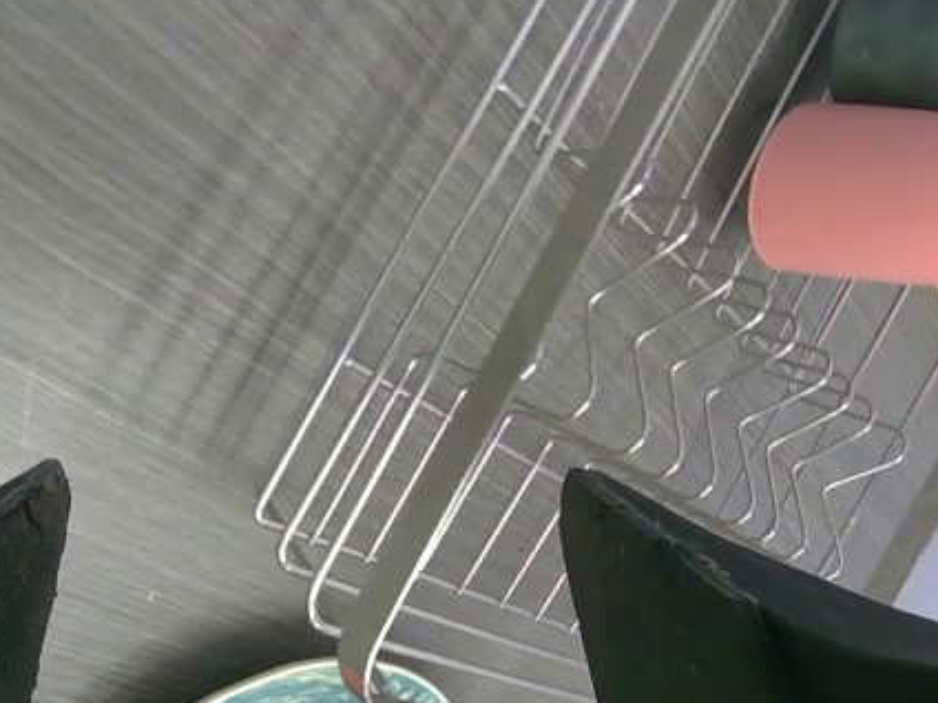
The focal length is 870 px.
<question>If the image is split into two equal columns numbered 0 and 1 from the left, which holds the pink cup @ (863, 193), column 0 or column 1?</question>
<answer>column 1</answer>
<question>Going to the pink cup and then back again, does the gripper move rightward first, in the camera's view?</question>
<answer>yes</answer>
